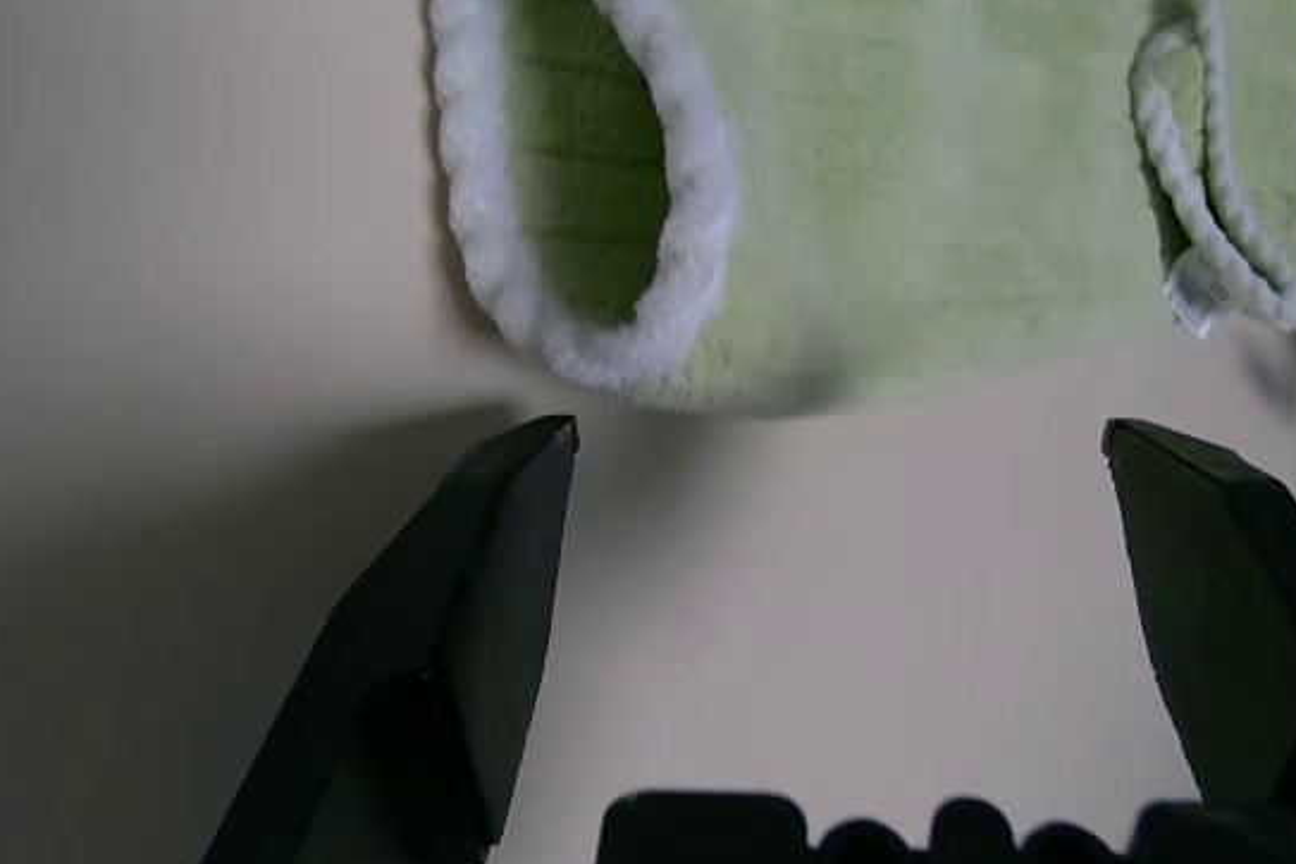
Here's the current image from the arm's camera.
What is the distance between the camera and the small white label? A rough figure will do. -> approximately 28 centimeters
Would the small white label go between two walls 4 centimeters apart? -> yes
